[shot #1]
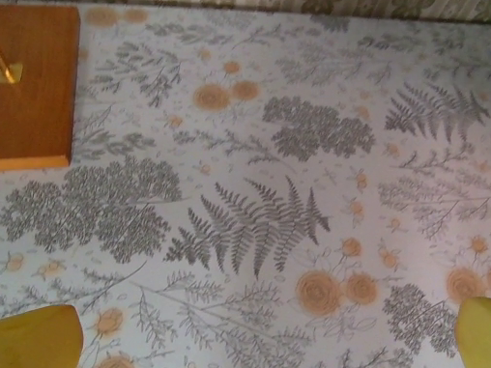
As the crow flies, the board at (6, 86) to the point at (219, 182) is 233 mm.
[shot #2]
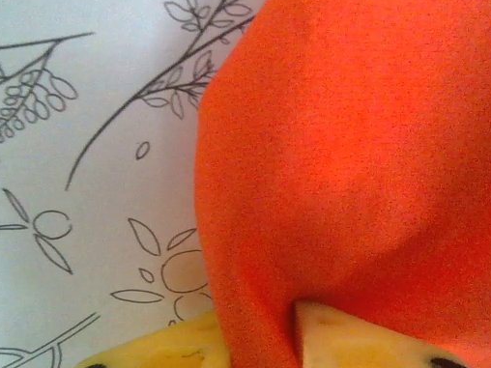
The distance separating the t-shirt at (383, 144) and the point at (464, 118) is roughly 20 mm.
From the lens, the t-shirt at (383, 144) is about 82 mm away.
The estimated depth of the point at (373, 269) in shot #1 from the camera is 348 mm.
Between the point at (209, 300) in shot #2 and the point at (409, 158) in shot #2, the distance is 57 mm.
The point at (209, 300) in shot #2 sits 90 mm from the camera.
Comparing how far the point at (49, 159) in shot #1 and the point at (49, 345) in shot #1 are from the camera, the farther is the point at (49, 159) in shot #1.
